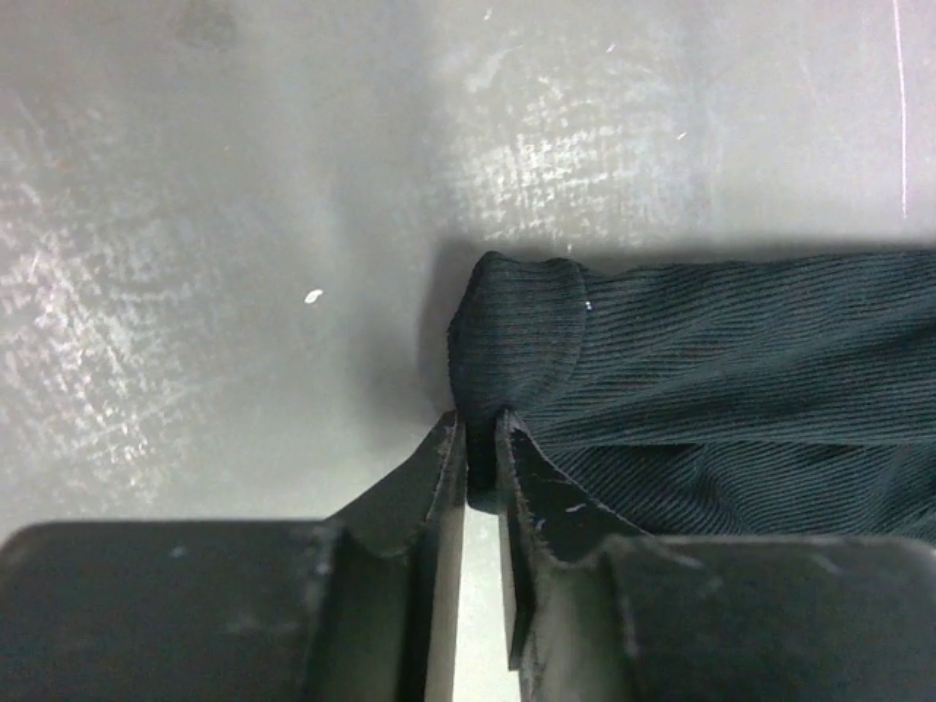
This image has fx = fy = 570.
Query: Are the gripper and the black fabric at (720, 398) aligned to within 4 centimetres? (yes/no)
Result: no
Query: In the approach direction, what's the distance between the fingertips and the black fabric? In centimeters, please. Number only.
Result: 1.6
